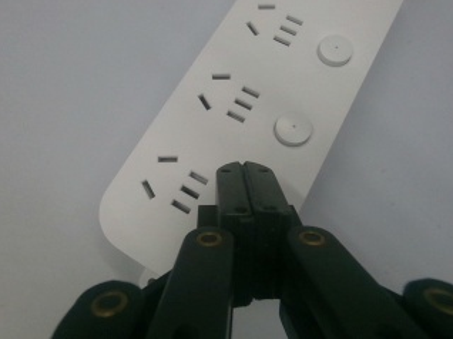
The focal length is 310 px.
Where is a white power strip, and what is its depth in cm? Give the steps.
Location: (257, 107)
Edges: (186, 72), (320, 164)
Apparent size = √((320 − 186)² + (164 − 72)²) = 163 px
Actual size ≈ 6.6 cm
Distance = focal length × actual size / apparent size = 310 × 6.6 / 163 = 12.6 cm
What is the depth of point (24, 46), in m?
0.173
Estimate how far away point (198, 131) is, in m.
0.122
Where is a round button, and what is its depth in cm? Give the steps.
Location: (336, 50)
Edges: (318, 51), (352, 51)
Apparent size = 352 − 318 = 34 px
Actual size ≈ 1.4 cm
Distance = focal length × actual size / apparent size = 310 × 1.4 / 34 = 12.8 cm
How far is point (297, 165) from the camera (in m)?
0.117
